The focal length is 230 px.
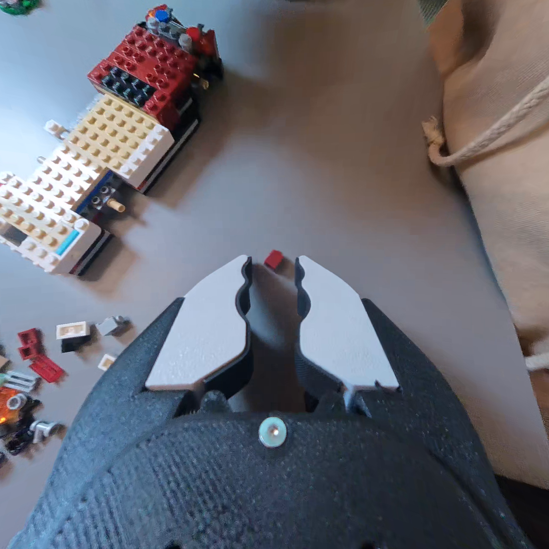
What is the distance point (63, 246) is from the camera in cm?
12.7

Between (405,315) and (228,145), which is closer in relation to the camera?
(405,315)

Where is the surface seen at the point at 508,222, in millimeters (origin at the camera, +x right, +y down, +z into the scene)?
(134, -30, 132)

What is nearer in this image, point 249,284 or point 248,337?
point 248,337

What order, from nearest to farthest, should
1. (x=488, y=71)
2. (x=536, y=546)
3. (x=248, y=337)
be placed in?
(x=248, y=337), (x=536, y=546), (x=488, y=71)

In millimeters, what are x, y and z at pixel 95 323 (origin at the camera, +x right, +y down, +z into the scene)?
(-108, 30, 139)

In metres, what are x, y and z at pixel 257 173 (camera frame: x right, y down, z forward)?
(-0.012, -0.070, 0.160)

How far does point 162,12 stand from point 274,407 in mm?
254

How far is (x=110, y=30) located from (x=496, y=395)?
36.9 centimetres

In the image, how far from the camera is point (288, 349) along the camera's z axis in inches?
5.46

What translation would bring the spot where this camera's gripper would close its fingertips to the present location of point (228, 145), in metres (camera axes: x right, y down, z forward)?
(-0.032, -0.082, 0.019)

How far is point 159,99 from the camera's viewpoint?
138 millimetres

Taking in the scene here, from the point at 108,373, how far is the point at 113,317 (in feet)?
0.268

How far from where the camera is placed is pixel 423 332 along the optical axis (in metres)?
0.141

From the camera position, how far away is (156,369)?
0.066m

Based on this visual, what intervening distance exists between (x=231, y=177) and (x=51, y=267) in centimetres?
11.6

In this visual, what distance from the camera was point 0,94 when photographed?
16.7cm

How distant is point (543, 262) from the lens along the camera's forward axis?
12.2cm

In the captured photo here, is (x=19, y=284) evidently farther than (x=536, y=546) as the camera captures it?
Yes

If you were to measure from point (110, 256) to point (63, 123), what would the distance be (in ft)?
0.353

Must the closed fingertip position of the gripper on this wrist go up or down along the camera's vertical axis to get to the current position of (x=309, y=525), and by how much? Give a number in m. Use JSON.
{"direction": "down", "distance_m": 0.051}

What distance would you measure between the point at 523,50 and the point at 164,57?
0.199 meters

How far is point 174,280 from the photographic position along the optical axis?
14.5 cm

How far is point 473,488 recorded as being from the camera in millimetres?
45

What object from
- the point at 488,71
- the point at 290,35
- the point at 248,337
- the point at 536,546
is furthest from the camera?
the point at 290,35

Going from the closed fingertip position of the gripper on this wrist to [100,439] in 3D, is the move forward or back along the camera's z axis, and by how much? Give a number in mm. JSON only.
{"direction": "back", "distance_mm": 93}

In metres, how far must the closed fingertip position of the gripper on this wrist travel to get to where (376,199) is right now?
0.083
